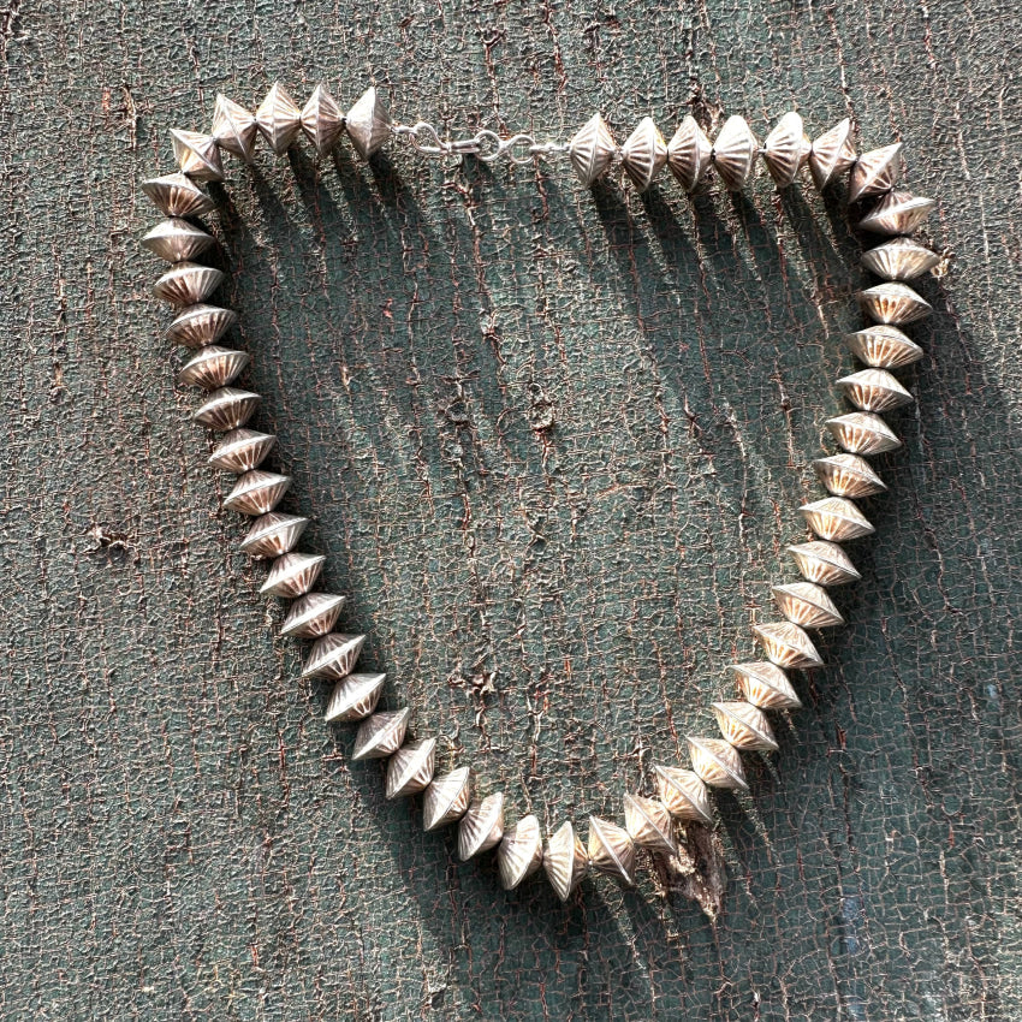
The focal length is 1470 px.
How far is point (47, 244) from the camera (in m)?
0.28
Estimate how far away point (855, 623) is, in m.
0.28
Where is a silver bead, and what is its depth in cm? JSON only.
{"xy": [899, 260], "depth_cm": 27.3}
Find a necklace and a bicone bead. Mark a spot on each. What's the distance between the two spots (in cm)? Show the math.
Necklace: pixel (304, 565), depth ≈ 27.1 cm
Bicone bead: pixel (689, 154), depth ≈ 27.4 cm
Gap in the image plane ≈ 10.5 cm
Depth gap = 27.4 − 27.1 = 0.3 cm
Distance = √(gap in the image plane² + depth gap²) = √(10.5² + 0.3²) = 10.5 cm
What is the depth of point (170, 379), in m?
0.28
